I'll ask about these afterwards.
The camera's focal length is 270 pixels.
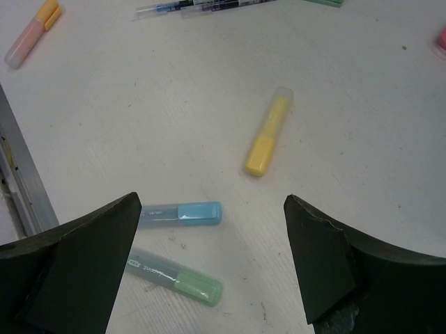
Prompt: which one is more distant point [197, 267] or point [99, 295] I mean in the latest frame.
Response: point [197, 267]

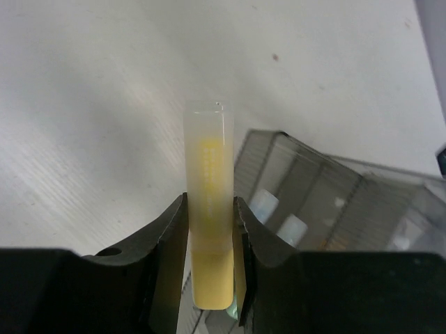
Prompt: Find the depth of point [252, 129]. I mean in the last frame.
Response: 31.5 cm

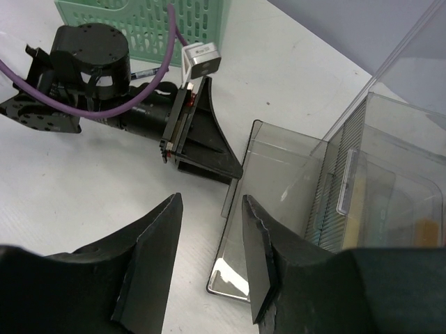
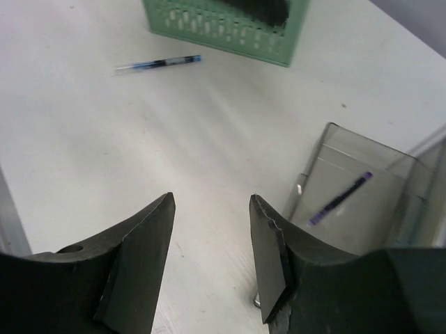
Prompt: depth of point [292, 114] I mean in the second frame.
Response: 33.1 cm

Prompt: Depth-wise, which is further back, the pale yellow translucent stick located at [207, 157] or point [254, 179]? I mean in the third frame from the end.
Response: point [254, 179]

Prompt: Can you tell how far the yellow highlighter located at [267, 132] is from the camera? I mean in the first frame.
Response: 30.8 cm

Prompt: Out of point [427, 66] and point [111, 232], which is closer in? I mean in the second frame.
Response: point [111, 232]

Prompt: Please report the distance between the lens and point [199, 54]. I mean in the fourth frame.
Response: 46.4 cm

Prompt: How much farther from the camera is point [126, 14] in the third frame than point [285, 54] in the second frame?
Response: 10.0 cm

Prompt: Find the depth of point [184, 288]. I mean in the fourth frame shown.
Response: 31.9 cm

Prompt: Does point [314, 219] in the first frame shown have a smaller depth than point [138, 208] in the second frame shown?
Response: yes

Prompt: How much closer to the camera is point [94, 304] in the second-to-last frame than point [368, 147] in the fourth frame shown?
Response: 33.7 cm

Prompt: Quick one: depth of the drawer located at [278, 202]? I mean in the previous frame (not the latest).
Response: 40.1 cm

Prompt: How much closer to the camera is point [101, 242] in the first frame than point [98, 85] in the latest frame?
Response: 33.3 cm

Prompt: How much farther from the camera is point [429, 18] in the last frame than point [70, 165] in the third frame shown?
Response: 7.6 cm

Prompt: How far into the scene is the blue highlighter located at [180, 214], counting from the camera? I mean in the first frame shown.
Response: 27.9 cm

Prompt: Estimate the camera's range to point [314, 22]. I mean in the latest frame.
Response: 49.5 cm

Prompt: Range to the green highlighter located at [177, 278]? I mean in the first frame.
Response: 26.3 cm

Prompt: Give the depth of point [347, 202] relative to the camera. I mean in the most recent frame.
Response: 36.1 cm

